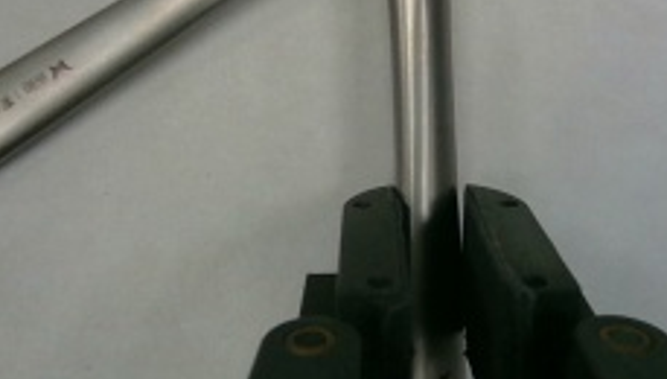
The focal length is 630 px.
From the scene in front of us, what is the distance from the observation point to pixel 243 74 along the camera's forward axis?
0.12m

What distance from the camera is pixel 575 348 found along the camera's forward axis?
6.5cm

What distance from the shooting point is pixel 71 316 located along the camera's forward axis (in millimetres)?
115

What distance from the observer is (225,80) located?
0.12 meters

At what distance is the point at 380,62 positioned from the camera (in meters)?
0.12

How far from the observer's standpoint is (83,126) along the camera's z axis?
0.12 m

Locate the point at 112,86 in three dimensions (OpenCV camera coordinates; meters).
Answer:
(-0.039, -0.018, 0.115)

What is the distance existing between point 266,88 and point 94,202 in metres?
0.04

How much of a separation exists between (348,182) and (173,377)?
0.154ft

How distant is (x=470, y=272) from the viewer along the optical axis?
0.09 m

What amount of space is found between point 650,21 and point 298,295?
0.278 feet

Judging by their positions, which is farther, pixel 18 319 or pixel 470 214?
pixel 18 319

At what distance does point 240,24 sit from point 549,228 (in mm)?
68

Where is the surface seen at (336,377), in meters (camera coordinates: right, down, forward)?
(0.000, 0.018, 0.061)

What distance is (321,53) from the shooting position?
0.381 feet

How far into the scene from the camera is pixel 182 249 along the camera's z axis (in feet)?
0.38

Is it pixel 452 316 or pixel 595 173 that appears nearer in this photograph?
pixel 452 316

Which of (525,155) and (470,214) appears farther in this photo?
(525,155)

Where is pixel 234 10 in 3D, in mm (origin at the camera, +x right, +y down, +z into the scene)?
(-18, -32, 116)

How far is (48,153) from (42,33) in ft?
0.07

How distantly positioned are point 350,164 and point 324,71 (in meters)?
0.02
